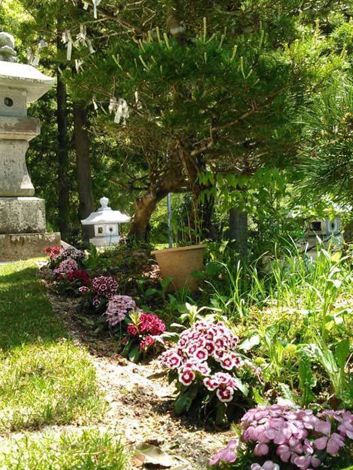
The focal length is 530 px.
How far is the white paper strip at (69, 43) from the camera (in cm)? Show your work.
Edges: (69, 31), (69, 60)
True span ≈ 21.7 cm
Apparent span = 60 − 31 = 29 px
Depth = focal length × true span ÷ apparent span = 530 × 21.7 ÷ 29 = 396.6 cm
